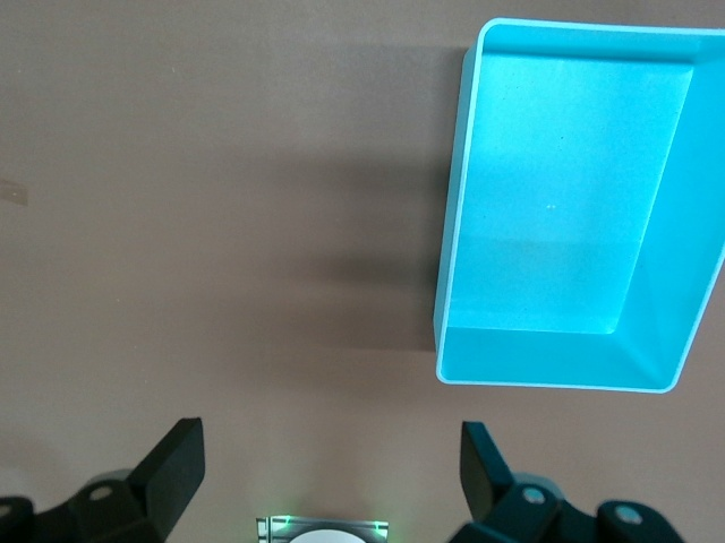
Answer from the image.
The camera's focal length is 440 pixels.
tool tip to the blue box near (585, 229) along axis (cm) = 32.3
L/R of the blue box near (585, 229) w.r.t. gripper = right
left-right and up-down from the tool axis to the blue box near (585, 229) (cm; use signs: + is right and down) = (25.5, -7.1)
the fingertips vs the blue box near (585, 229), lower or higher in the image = lower
